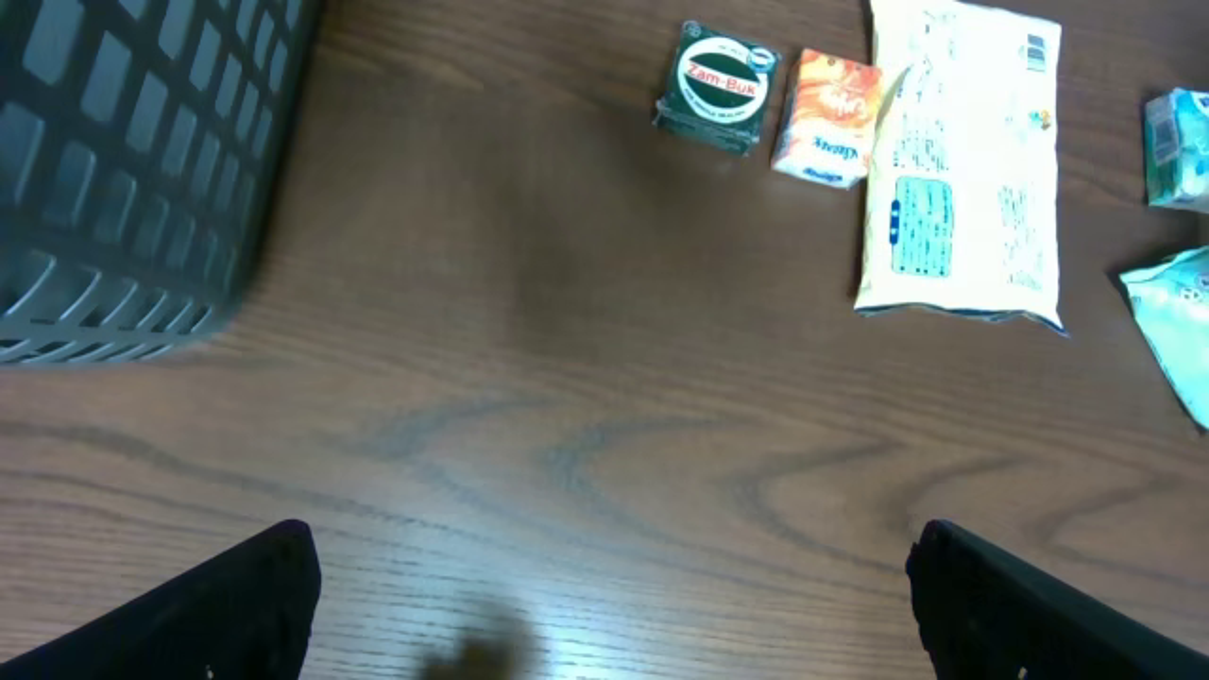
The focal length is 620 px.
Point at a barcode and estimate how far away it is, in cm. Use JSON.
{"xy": [1034, 50], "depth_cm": 37.7}
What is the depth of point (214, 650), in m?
0.076
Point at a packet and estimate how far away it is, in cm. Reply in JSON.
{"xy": [964, 169], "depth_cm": 36.3}
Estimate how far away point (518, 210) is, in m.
0.363
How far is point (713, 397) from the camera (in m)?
0.362
